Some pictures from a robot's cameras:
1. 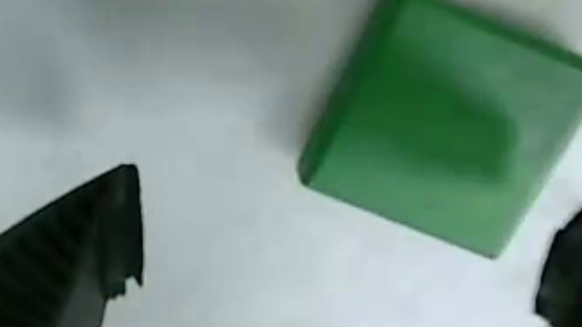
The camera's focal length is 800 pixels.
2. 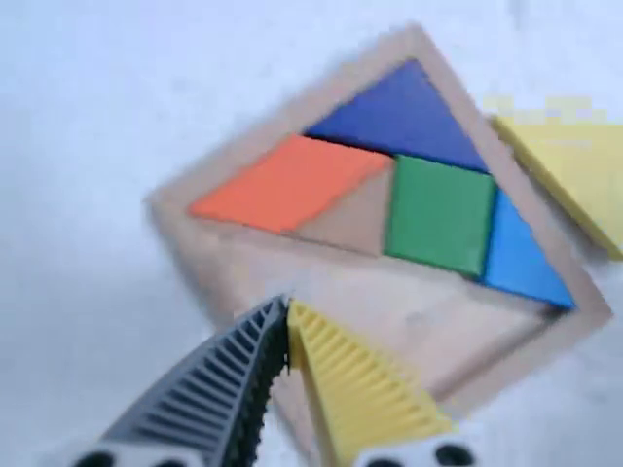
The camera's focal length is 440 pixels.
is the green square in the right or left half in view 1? right
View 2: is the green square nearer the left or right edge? right
